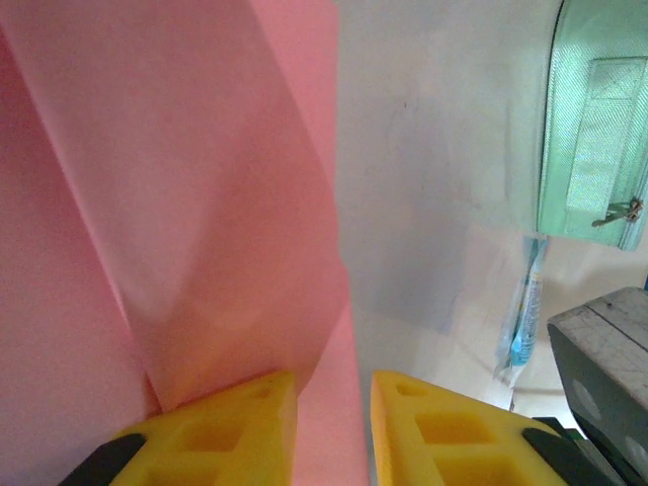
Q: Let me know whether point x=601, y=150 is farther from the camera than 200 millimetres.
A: yes
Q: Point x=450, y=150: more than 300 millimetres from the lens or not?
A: no
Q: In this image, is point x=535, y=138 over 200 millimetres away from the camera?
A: yes
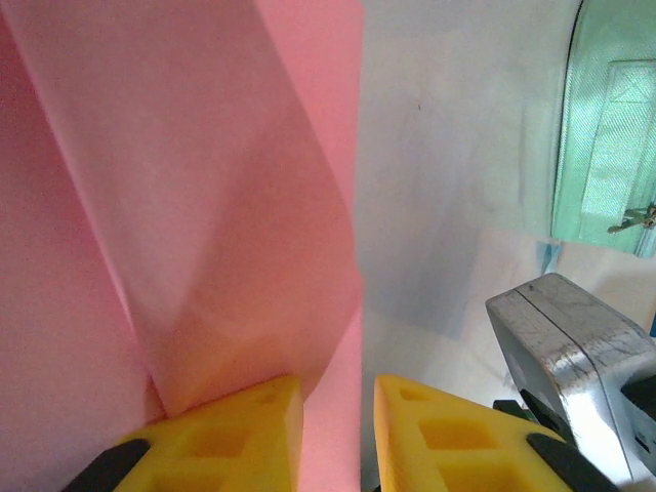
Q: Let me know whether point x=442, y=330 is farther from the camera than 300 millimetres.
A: no
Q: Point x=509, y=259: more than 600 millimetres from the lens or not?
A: no
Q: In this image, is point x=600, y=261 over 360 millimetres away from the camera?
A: yes
